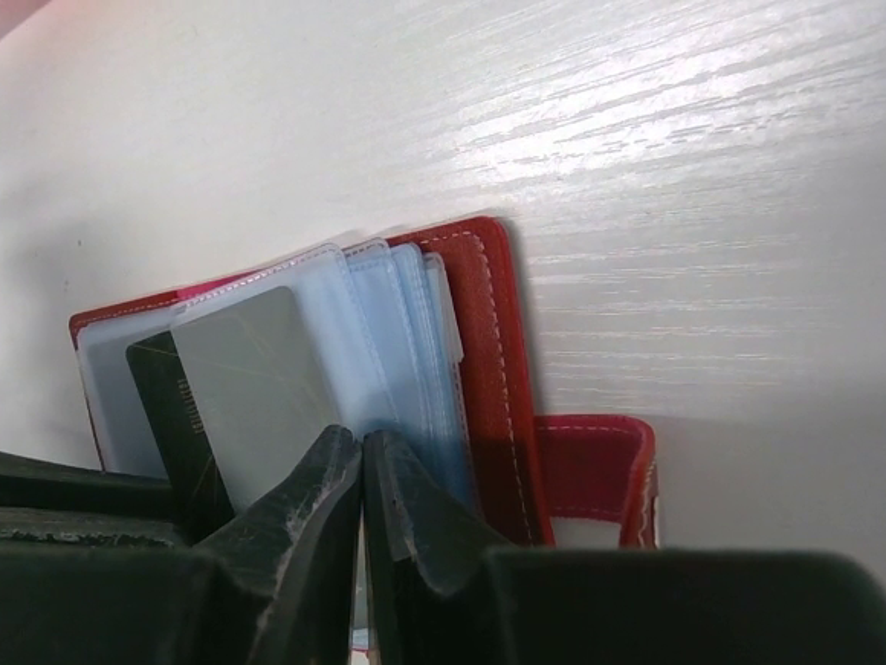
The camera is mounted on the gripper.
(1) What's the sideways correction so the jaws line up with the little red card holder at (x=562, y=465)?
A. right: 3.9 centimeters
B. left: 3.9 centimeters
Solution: A
